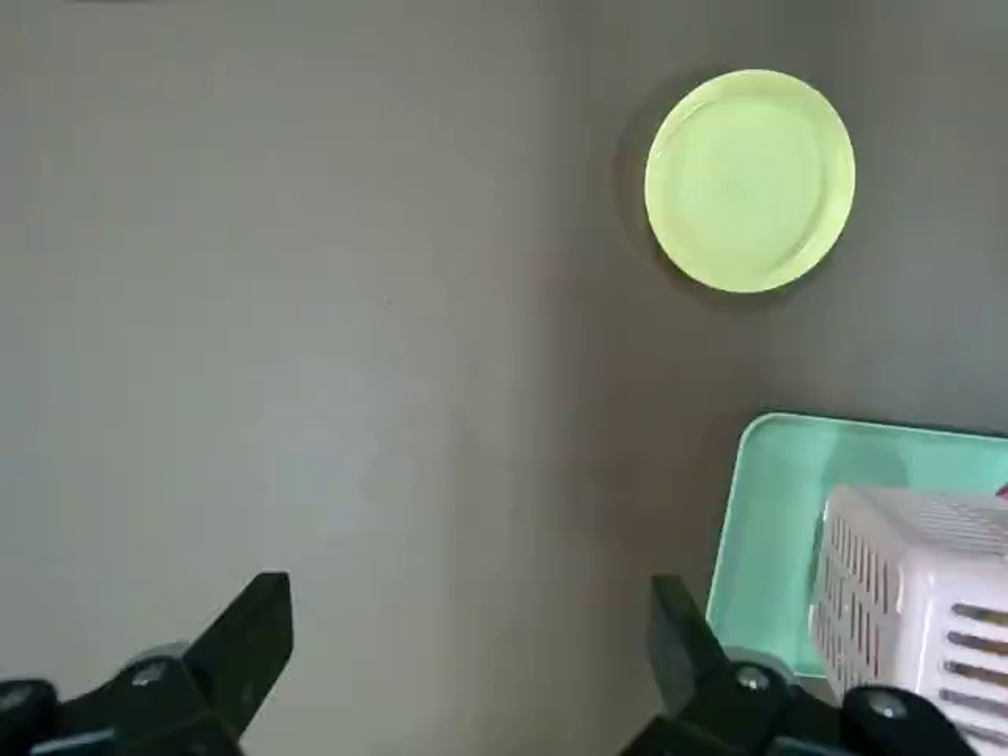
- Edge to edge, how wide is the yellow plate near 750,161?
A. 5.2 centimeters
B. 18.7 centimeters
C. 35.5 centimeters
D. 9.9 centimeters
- B
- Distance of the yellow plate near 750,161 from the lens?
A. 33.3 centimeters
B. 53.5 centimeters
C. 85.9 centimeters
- B
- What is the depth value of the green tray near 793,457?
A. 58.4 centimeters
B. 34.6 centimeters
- A
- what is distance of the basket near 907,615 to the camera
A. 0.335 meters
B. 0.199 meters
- A
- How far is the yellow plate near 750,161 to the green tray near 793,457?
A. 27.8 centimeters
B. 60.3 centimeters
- A
